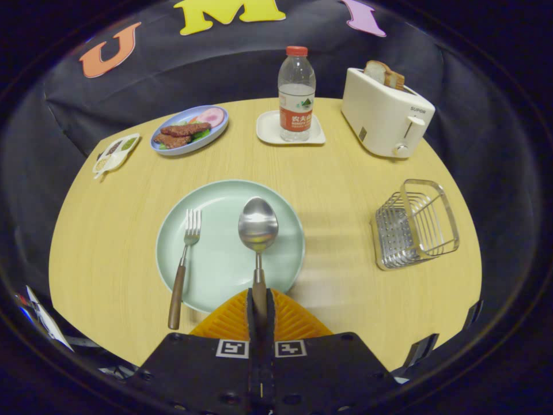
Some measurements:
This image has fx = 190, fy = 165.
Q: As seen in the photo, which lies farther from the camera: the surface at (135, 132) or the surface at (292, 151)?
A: surface at (135, 132)
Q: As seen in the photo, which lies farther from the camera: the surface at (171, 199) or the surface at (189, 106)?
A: surface at (189, 106)
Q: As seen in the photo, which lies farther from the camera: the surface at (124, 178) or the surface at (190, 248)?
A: surface at (124, 178)
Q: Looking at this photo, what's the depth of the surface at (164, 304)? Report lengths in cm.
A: 19.9
